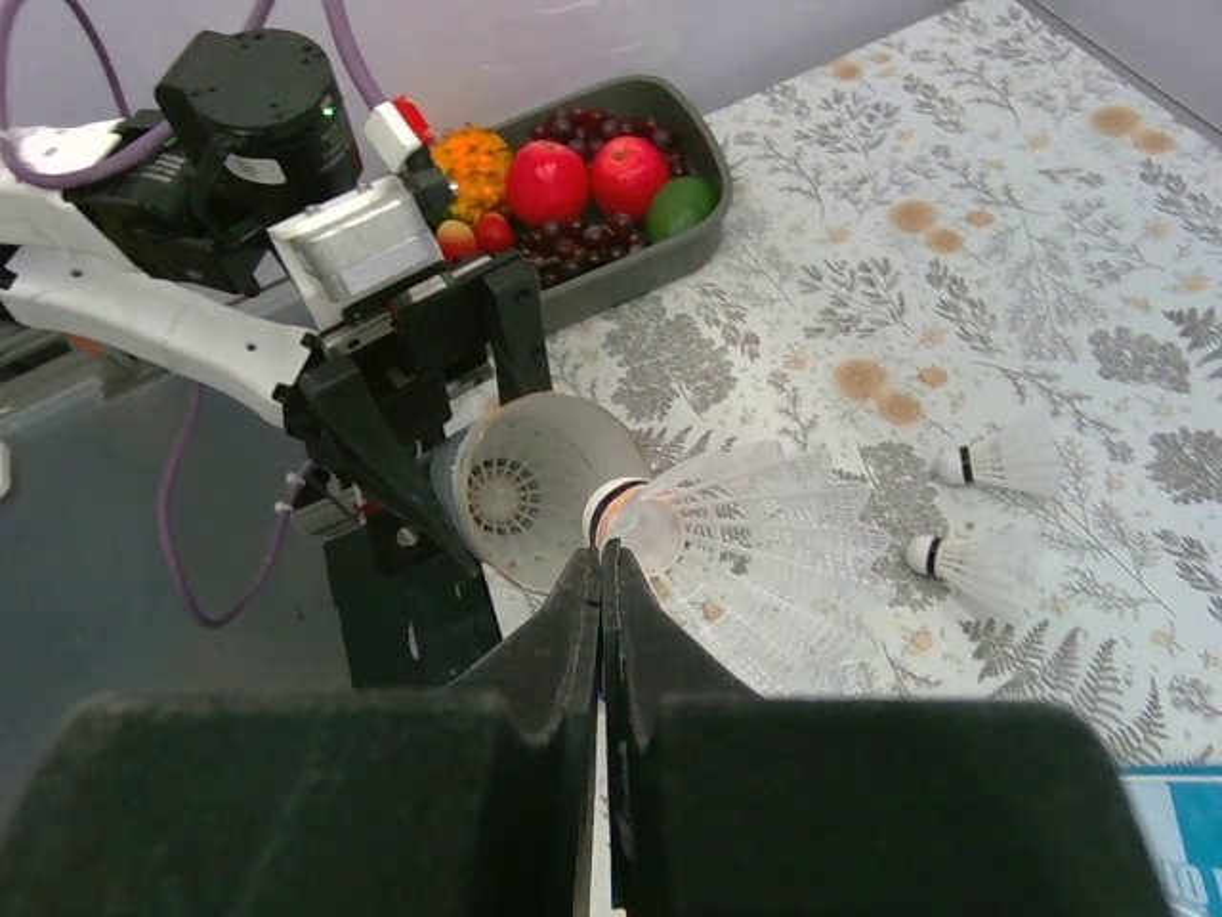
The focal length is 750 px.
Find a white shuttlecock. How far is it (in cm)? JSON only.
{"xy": [1016, 459], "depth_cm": 49.6}
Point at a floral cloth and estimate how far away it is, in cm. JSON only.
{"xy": [974, 230], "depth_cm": 64.3}
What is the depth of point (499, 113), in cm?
76.2
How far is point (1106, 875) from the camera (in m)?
0.030
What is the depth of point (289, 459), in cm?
70.1
